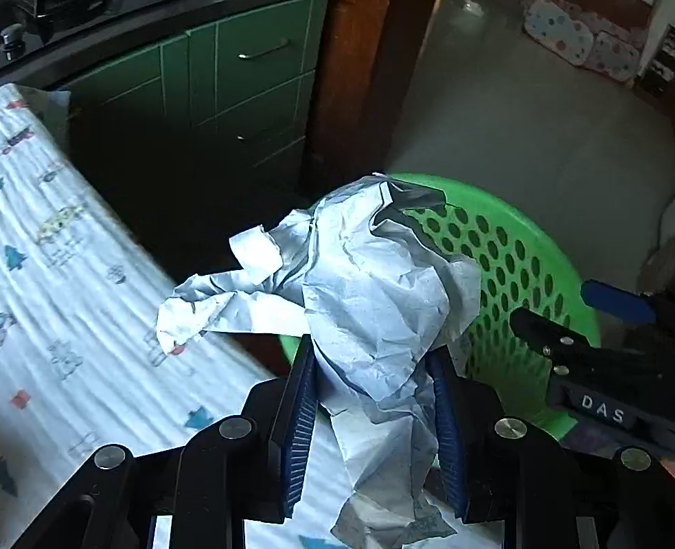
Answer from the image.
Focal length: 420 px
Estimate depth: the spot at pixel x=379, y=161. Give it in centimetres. 141.2
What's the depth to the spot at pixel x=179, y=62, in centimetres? 64.2
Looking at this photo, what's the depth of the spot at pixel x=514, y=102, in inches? 86.3
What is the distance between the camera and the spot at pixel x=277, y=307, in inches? 4.8
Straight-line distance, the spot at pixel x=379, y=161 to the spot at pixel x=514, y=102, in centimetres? 133.5
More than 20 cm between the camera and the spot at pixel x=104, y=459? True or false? False
